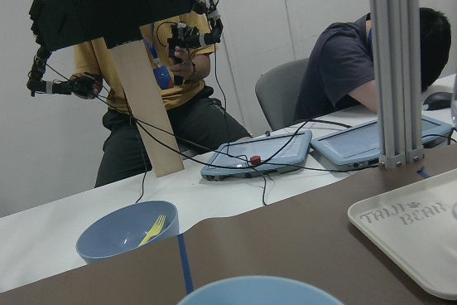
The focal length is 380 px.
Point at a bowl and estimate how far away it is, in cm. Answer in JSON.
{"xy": [117, 234], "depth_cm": 79.0}
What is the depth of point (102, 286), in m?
0.560
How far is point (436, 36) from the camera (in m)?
1.168
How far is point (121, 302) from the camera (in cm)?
51.5
